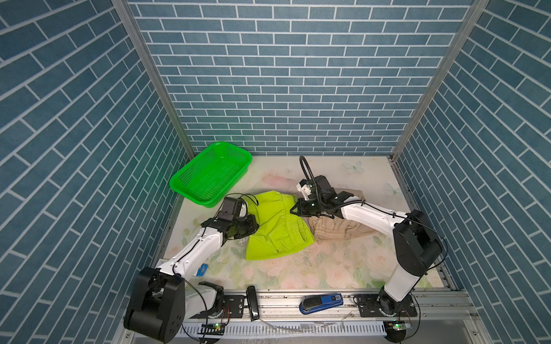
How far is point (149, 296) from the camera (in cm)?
44.4
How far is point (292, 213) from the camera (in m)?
0.868
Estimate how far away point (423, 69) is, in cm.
90.2
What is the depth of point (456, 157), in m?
0.830
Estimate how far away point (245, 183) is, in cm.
112.7
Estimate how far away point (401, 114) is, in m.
1.078
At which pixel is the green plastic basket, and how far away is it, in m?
(209, 175), 1.158 m
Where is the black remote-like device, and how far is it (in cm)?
(251, 296), 75.0 cm
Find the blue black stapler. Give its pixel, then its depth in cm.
(312, 303), 71.2 cm
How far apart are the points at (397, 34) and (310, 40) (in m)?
0.328
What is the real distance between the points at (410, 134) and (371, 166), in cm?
25.5
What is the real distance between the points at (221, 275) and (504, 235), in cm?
96.0
